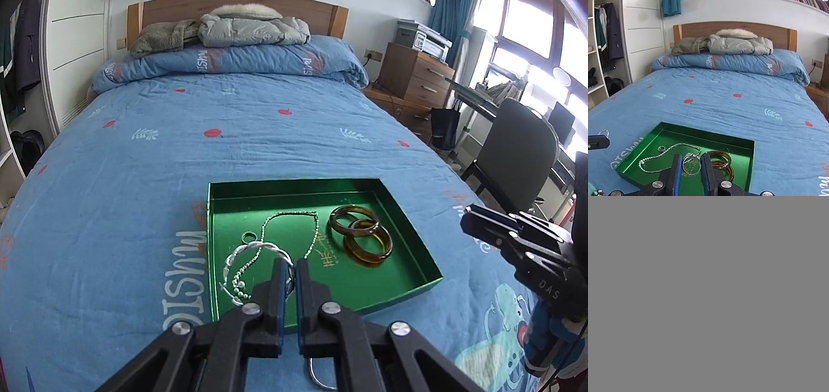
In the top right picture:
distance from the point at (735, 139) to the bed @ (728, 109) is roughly 22.5 cm
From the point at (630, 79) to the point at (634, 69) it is 12.3 cm.
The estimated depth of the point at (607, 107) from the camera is 62.5 cm.
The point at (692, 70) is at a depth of 124.7 cm.
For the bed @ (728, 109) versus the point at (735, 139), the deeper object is the bed @ (728, 109).
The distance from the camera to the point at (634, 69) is 142.4 cm.
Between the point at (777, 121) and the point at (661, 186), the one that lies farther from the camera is the point at (777, 121).
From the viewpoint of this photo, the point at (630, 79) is 141.5 cm away.
